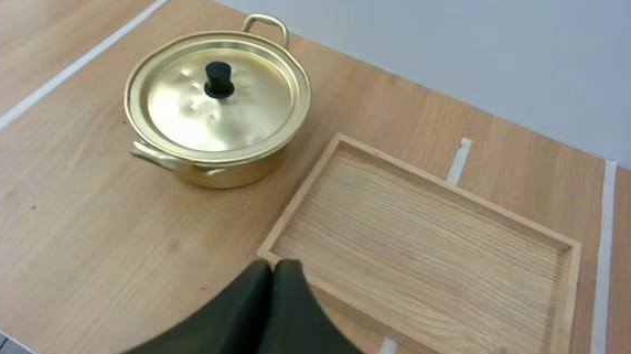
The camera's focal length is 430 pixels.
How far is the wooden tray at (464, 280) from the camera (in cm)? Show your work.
True size ≈ 25.7 cm
Edges: (299, 190), (569, 336)
Size in pixels = sqrt((569 - 299)^2 + (336 - 190)^2) = 307 px
Distance = focal length * true size / size in pixels = 430 * 25.7 / 307 = 36.0 cm
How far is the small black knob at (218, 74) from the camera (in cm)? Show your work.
True size ≈ 3.1 cm
Edges: (218, 62), (218, 97)
Size in pixels = 97 - 62 = 35 px
Distance = focal length * true size / size in pixels = 430 * 3.1 / 35 = 38.1 cm
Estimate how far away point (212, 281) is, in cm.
36.6
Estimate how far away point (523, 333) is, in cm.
35.8
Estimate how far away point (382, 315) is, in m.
0.341
